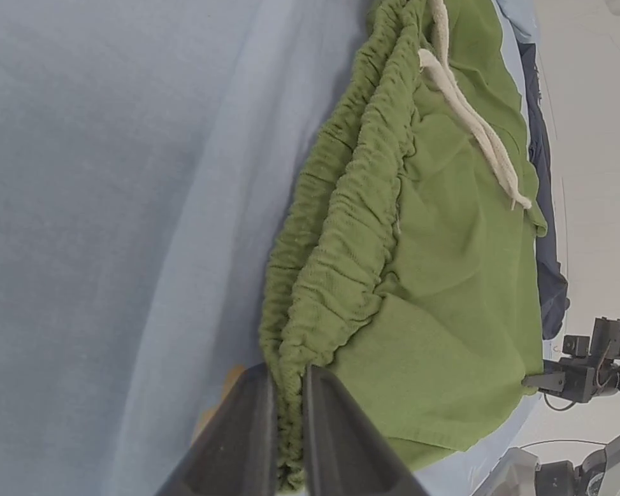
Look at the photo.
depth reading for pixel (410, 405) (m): 0.132
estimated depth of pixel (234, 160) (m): 0.088
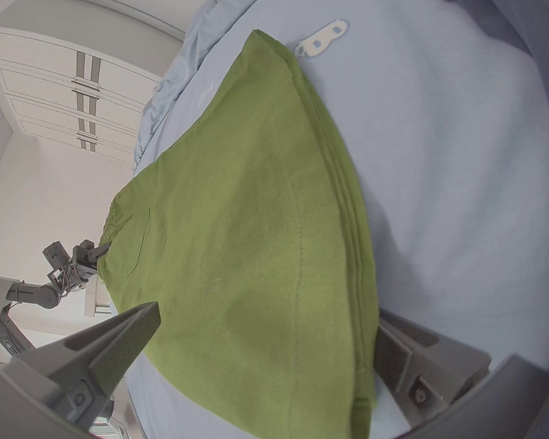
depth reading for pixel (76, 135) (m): 1.256
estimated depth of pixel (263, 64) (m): 0.129
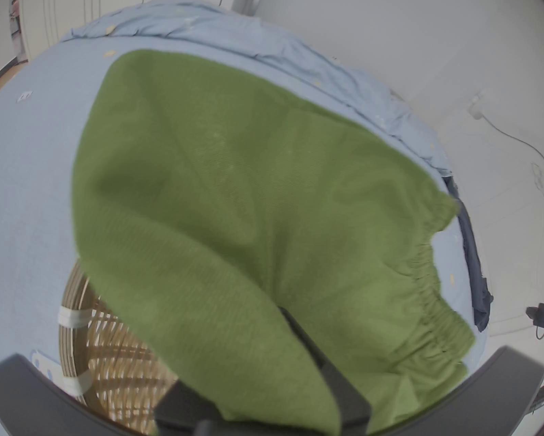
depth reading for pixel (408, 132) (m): 0.518
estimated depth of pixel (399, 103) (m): 0.559
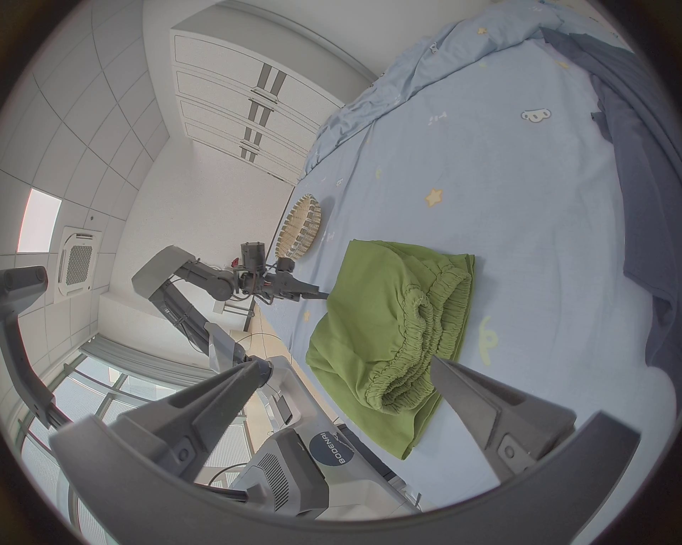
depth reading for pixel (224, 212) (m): 2.957
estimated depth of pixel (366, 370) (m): 0.220
